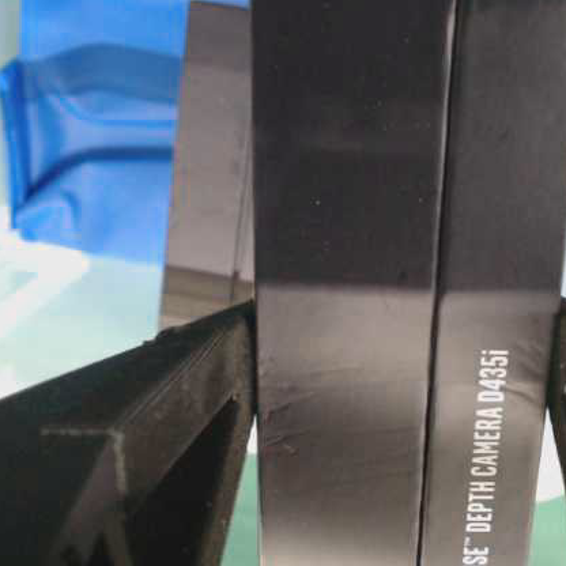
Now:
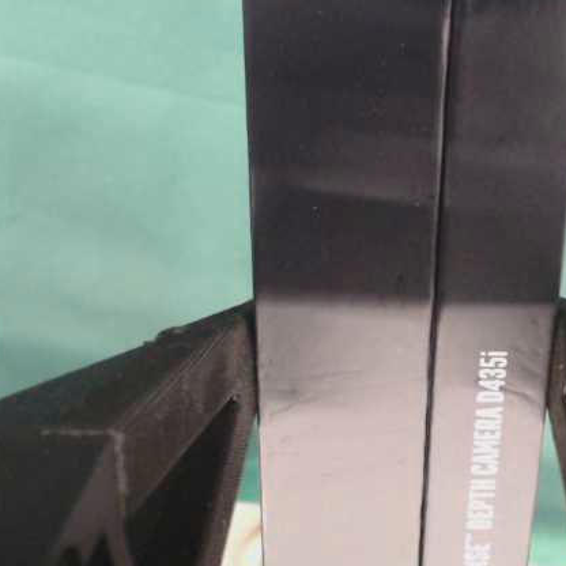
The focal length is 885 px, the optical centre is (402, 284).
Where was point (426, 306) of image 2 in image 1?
moved
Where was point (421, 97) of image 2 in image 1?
moved
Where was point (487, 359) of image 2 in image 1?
moved
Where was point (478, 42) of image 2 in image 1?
moved
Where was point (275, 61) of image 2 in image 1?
moved
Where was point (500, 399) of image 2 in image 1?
moved
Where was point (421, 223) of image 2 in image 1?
moved
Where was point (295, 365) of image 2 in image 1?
moved
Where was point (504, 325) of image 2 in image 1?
moved
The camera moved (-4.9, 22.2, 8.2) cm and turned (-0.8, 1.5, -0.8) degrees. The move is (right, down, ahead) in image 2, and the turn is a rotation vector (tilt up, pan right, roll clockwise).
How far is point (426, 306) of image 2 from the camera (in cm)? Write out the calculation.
Match in image 1: it moved, so can't triangulate
Depth ≈ 13.9 cm
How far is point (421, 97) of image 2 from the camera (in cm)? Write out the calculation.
Match in image 1: it moved, so can't triangulate
Depth ≈ 12.5 cm
